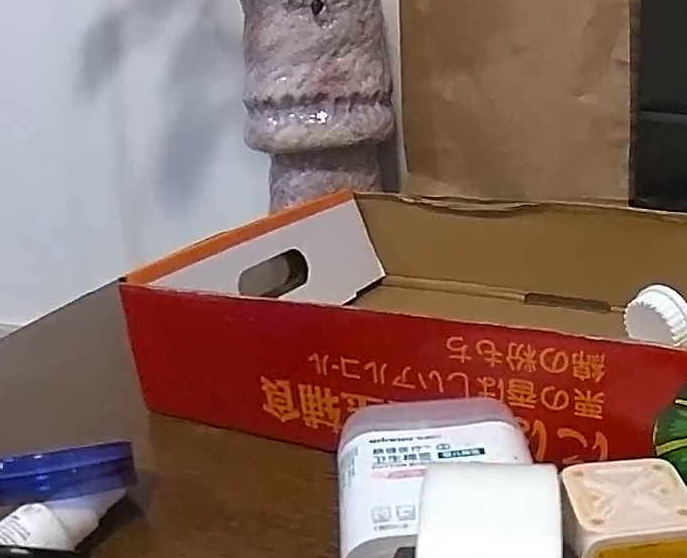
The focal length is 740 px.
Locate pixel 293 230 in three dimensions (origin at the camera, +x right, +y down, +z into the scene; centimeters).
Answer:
(-3.2, -3.1, 47.6)

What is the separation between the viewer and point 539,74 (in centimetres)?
56.7

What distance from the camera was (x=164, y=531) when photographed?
10.78 inches

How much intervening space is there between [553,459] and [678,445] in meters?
0.05

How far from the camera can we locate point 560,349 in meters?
0.24

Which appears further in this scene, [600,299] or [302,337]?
[600,299]

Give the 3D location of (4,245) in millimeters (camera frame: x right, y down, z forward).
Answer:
(-513, -65, 1040)

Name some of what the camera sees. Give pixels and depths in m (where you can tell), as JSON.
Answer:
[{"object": "cream square box", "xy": [634, 526], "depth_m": 0.195}, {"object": "white plastic container", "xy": [428, 467]}]

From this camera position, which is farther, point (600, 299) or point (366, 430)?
point (600, 299)

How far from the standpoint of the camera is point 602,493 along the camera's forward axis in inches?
8.39

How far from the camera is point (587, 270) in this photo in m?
0.46

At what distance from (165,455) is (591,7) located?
1.491 feet

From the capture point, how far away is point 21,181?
3.224 feet

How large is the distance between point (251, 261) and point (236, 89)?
400 mm

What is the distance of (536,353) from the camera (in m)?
0.25

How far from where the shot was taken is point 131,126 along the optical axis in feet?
2.84

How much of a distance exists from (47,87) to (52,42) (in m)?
0.06

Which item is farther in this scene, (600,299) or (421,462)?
(600,299)
